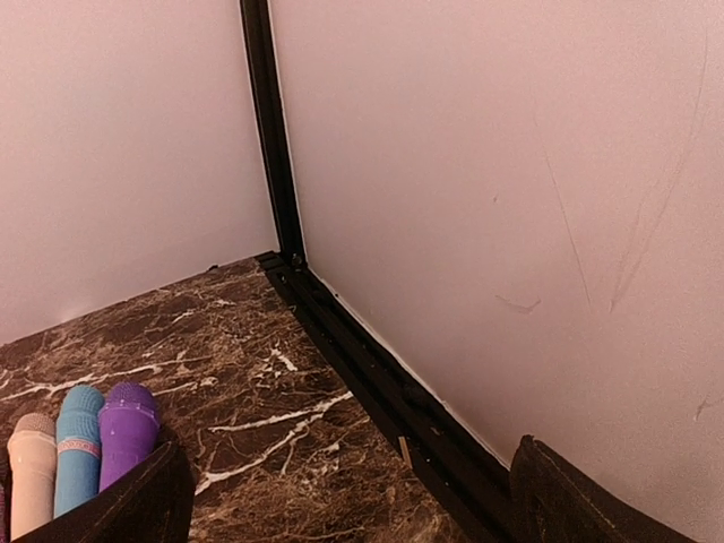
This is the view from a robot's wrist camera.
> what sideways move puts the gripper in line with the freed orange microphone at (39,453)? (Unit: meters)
0.23 m to the left
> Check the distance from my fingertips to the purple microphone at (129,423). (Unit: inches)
about 9 in
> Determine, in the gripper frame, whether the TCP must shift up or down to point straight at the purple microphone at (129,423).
down
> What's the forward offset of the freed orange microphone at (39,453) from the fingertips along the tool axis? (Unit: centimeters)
about 6 cm
